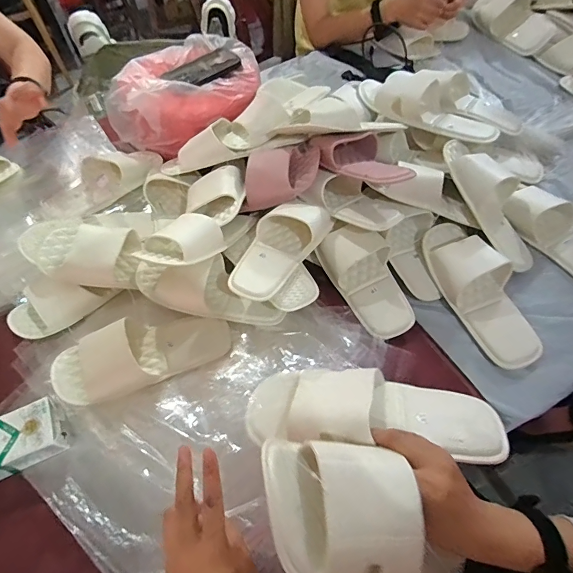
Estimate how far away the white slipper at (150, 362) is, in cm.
54.0
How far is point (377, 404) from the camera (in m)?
0.389
